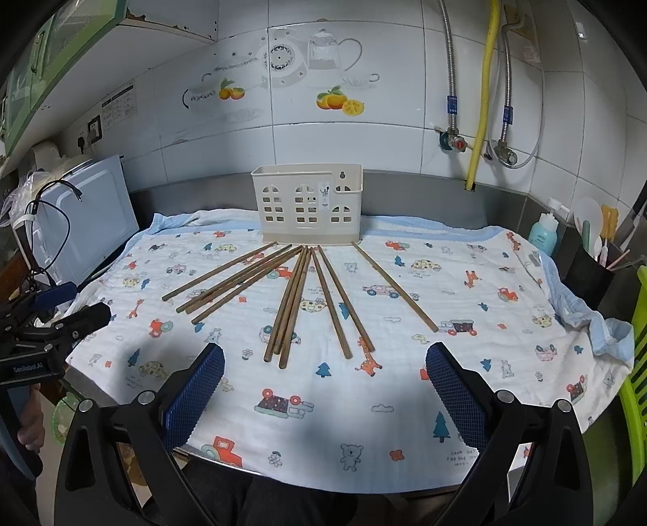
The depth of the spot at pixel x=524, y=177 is 44 cm.
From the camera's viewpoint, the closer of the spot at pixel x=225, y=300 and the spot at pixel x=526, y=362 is the spot at pixel x=526, y=362.
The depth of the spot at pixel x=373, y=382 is 24 cm.
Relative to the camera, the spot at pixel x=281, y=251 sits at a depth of 45 cm.
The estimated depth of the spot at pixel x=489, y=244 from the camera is 46 cm.
